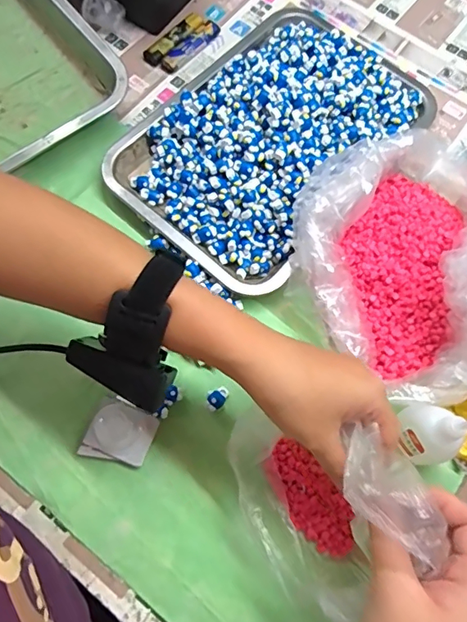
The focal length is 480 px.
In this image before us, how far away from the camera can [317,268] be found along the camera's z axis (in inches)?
14.94

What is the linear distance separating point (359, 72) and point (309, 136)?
10.6 centimetres

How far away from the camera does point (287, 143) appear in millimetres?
431

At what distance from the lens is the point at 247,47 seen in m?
0.498

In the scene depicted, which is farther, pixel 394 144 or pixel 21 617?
pixel 394 144

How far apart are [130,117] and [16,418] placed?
31.7cm

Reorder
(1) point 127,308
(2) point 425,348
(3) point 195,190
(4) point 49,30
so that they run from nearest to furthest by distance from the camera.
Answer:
1. (1) point 127,308
2. (2) point 425,348
3. (3) point 195,190
4. (4) point 49,30

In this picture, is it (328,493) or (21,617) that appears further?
(328,493)

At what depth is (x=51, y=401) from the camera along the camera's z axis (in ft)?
1.294

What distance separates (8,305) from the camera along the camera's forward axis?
0.423m

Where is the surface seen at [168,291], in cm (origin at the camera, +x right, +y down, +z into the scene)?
(-3.8, -1.2, 27.8)

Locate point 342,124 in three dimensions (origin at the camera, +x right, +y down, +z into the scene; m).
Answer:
(0.105, -0.181, 0.453)

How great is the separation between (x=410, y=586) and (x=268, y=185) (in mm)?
326

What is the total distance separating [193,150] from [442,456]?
338 millimetres

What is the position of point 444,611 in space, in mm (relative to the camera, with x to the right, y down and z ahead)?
(111, 158, 256)

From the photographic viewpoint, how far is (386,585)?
27.0 centimetres

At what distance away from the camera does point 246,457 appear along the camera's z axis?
36.0cm

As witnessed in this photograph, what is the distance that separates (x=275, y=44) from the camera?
1.642ft

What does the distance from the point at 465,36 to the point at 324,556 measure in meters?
0.571

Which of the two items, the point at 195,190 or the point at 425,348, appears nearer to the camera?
the point at 425,348

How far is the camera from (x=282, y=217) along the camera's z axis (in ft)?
1.413

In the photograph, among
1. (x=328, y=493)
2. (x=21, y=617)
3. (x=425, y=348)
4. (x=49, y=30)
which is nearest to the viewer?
(x=21, y=617)
